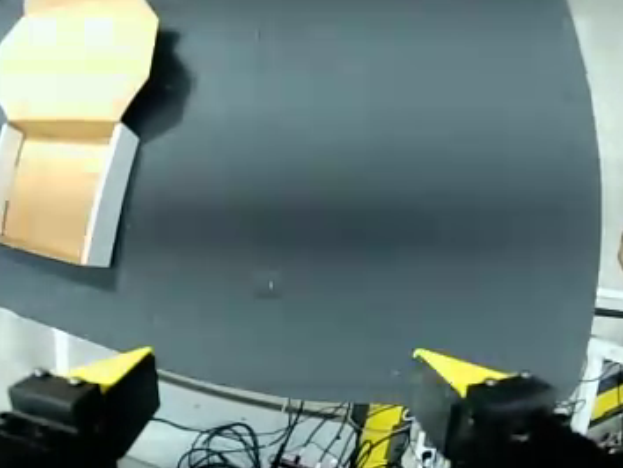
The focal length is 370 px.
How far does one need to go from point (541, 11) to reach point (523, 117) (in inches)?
7.02

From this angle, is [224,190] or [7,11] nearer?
[224,190]

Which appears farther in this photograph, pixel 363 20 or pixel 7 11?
pixel 7 11

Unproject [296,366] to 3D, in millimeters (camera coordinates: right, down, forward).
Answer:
(-12, 123, 327)

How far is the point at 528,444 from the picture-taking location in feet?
0.190

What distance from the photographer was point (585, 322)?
1.027 feet

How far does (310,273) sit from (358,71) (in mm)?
208

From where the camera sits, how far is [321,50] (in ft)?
1.164

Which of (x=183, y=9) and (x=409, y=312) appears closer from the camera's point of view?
(x=409, y=312)

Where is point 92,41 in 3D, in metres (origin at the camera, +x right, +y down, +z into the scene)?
(-0.224, -0.199, 0.294)

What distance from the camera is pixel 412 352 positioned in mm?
322

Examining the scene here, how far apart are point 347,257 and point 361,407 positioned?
0.822m

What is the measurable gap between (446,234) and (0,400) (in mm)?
1874

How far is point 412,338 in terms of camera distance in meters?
0.324

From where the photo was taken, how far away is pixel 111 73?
29.9 cm

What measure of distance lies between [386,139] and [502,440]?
1.019 feet

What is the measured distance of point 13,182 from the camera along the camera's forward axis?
358 mm

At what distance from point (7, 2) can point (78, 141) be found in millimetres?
443

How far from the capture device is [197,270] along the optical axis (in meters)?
0.340

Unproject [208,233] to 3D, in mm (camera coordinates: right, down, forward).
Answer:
(-98, 0, 342)

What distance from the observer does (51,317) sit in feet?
1.131
